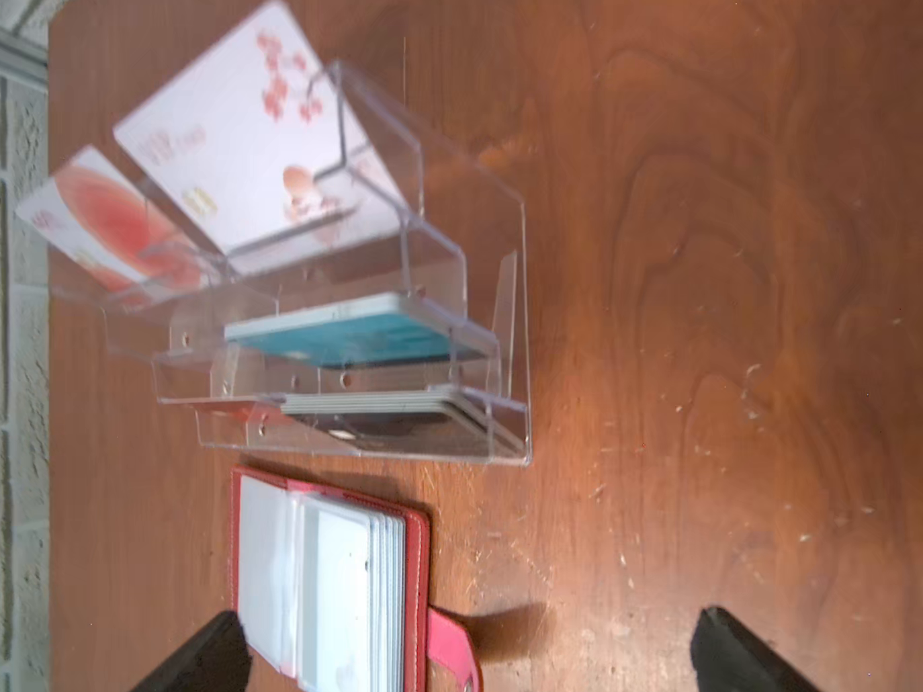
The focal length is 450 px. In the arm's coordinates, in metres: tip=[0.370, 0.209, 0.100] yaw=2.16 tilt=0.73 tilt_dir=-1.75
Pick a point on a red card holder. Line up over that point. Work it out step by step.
Red card holder: at (416, 522)
Going straight down, the gripper lands at: (596, 520)
Offset right in the picture ~ -0.083 m
Offset up in the picture ~ -0.012 m
Picture right, in the arm's axes = (cos(yaw), sin(yaw)) = (cos(2.16), sin(2.16)) = (-0.556, 0.831)
Picture up, in the arm's axes = (-sin(yaw), cos(yaw)) = (-0.831, -0.556)
Move = offset right * picture right + offset up * picture up = -0.083 * (-0.556, 0.831) + (-0.012) * (-0.831, -0.556) = (0.056, -0.062) m
Goal = tip + move = (0.370, 0.209) + (0.056, -0.062) = (0.426, 0.147) m
Length of the move = sqrt(0.056**2 + (-0.062)**2) = 0.084 m
Lined up to begin with (within 0.02 m)? 0.084 >= 0.02, so no
